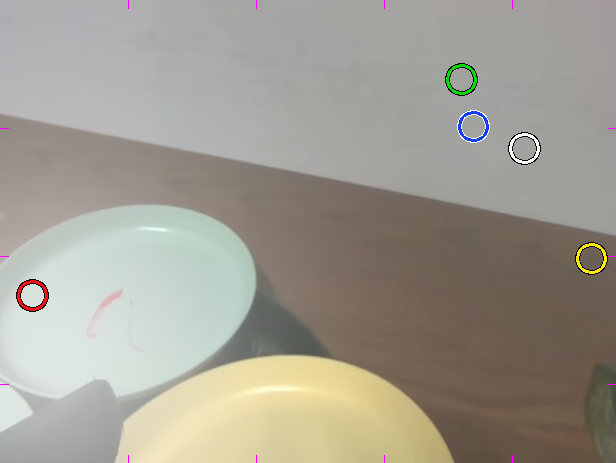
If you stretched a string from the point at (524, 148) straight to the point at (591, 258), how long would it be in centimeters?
14.7cm

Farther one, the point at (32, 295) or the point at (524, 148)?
The point at (524, 148)

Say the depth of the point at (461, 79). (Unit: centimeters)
53.1cm

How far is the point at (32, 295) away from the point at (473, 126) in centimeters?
47.3cm

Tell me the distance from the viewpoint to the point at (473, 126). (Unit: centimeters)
55.2cm

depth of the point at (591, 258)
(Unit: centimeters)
50.6cm

